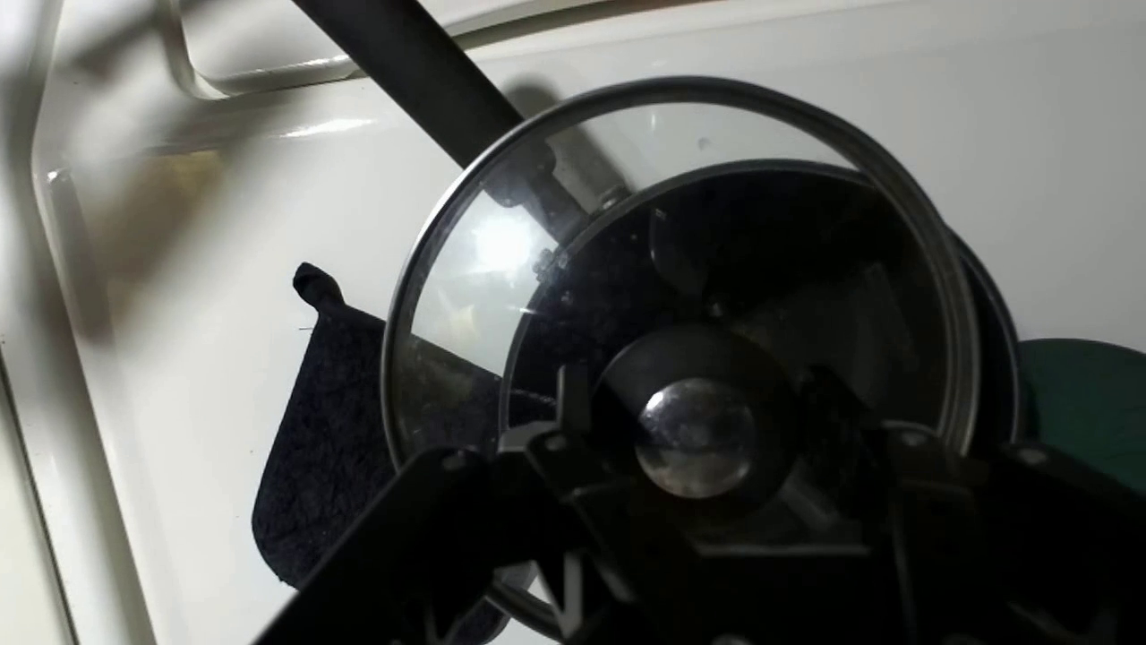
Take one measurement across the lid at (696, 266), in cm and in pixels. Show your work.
Actual size ≈ 17.3 cm
Edge pixels: (404, 272), (958, 261)
Apparent size = √((958 − 404)² + (272 − 261)²) = 554 px
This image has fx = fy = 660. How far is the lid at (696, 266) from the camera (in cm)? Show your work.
Distance from the camera = focal length × actual size / apparent size = 660 × 17.3 / 554 = 20.6 cm
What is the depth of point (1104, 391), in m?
0.34
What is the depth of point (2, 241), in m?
0.35
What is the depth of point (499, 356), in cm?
21.3
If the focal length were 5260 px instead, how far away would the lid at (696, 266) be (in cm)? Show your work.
Distance from the camera = focal length × actual size / apparent size = 5260 × 17.3 / 554 = 164.3 cm
